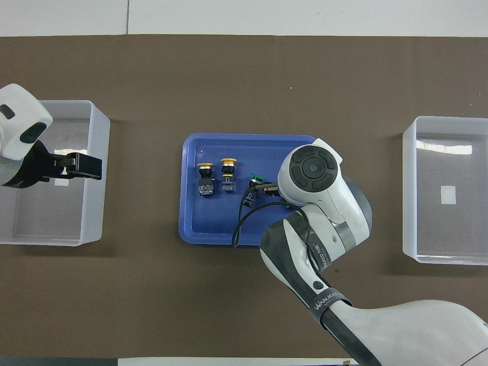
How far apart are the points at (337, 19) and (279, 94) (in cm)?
25.4
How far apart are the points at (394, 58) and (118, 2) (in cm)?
73.1
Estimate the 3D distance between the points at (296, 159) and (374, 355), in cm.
26.1
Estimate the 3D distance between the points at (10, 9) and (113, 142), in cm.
46.9
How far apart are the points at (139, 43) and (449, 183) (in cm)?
85.0
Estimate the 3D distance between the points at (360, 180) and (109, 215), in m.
0.615
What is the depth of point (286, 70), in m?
0.887
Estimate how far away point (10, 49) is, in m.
0.908
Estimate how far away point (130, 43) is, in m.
0.891
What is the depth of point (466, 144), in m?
0.864
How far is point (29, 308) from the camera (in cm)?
81.4
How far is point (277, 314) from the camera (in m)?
0.822
